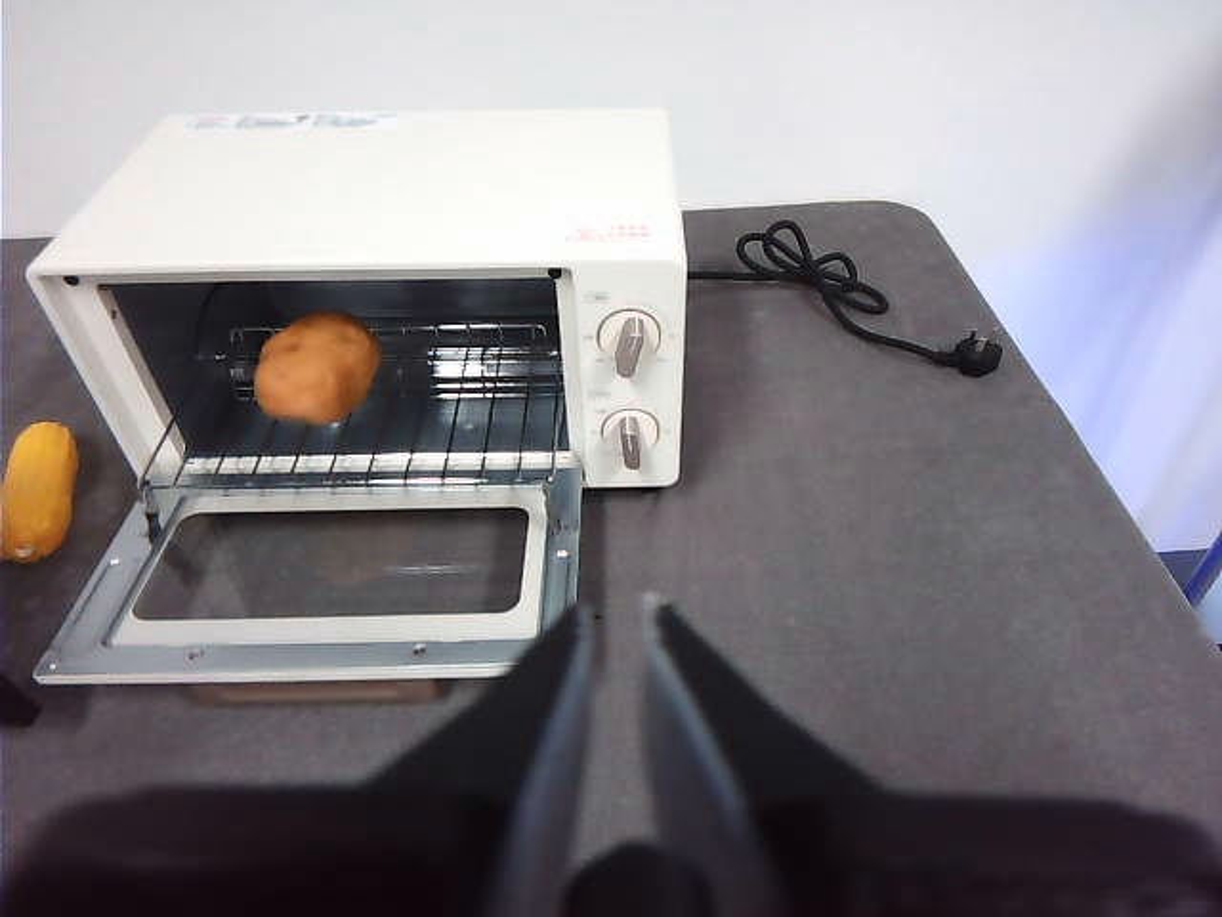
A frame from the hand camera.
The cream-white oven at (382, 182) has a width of 356 millimetres.
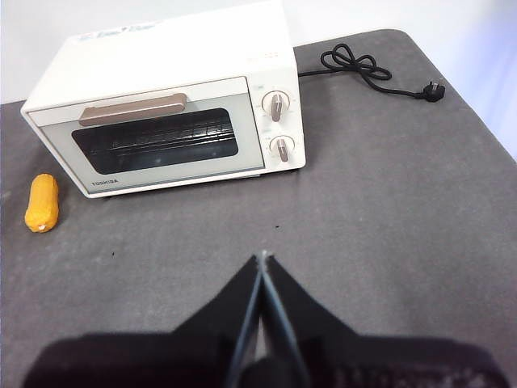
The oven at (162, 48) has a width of 357 millimetres.
